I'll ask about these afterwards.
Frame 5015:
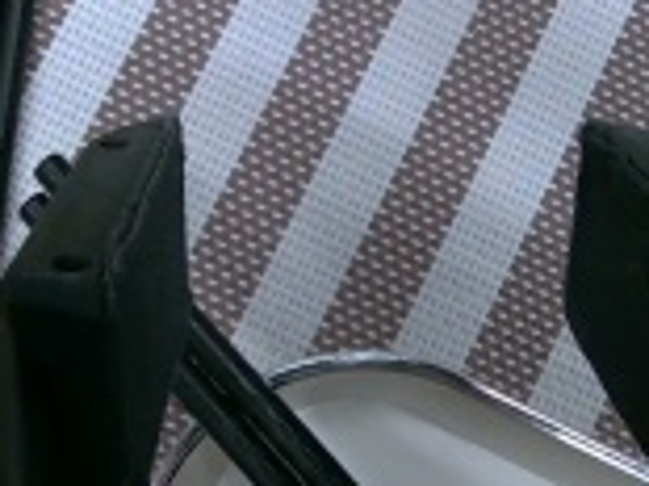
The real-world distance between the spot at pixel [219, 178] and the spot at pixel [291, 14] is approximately 1 in.
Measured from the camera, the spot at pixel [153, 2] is 5 in away.
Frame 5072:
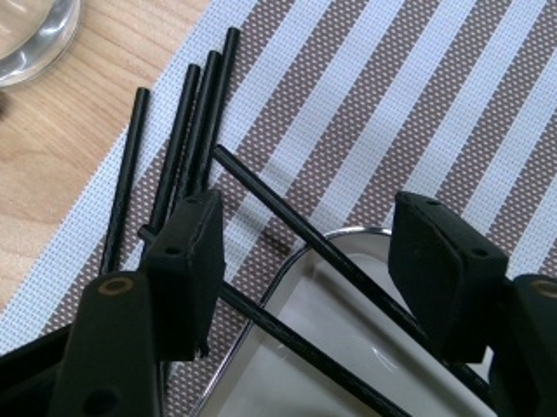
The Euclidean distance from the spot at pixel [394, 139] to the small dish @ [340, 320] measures 3 in.
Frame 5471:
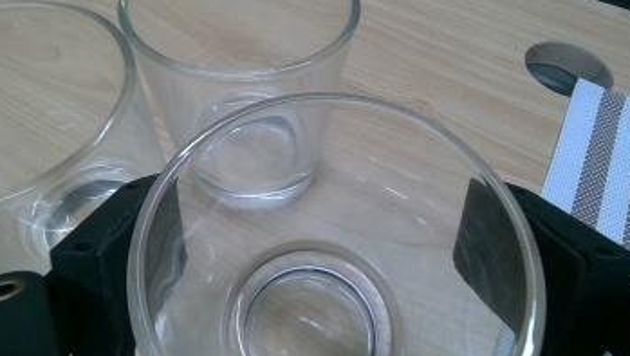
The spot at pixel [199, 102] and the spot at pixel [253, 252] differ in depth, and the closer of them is the spot at pixel [199, 102].
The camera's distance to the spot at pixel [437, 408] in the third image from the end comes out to 5 in.
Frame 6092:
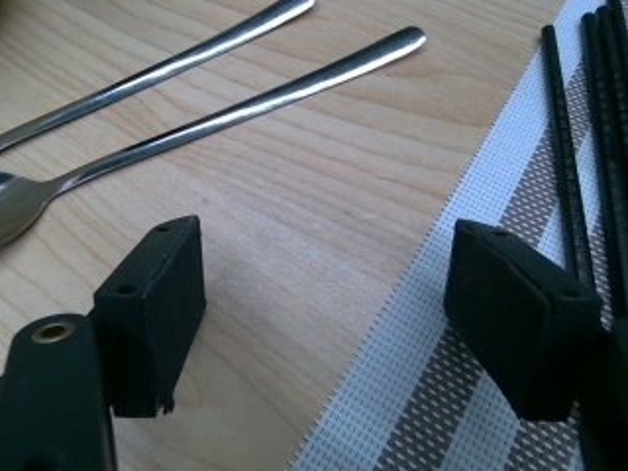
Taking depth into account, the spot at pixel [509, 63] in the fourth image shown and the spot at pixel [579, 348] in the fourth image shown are 5 in apart.
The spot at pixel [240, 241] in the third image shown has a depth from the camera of 6 in.
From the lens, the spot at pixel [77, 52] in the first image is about 5 in away.
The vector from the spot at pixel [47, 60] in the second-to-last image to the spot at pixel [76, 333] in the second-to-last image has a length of 4 in.
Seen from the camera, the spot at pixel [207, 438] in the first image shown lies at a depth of 5 in.
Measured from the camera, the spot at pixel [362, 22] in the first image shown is 6 in away.
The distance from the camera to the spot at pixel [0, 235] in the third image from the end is 5 in.
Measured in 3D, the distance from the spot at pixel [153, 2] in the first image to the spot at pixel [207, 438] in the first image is 3 in.
